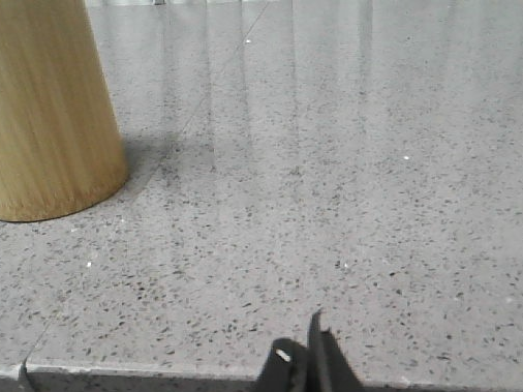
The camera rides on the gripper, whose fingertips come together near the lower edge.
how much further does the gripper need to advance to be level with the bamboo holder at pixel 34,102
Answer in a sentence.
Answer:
The approach-axis offset between the TCP and the bamboo holder at pixel 34,102 is 5.5in.
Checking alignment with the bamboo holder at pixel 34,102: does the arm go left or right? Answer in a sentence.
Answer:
Measured against the claw, the bamboo holder at pixel 34,102 lies left.
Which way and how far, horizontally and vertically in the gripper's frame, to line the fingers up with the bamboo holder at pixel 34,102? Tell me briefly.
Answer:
It's 4.8in left and 1.8in up in the gripper's frame.
